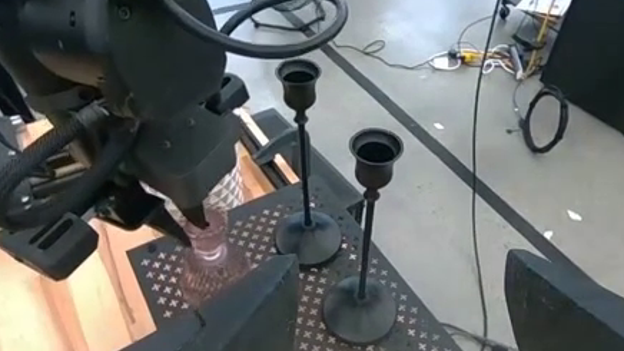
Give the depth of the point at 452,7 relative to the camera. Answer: 305.1 cm or so.
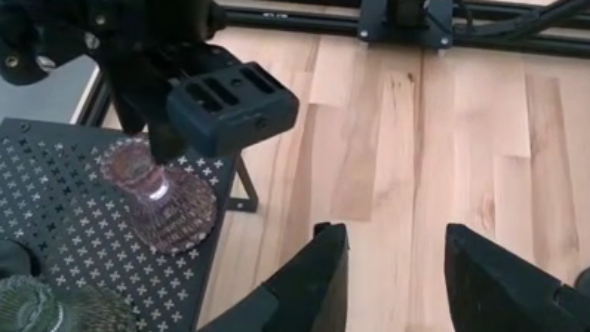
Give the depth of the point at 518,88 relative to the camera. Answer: 59.6 cm or so.
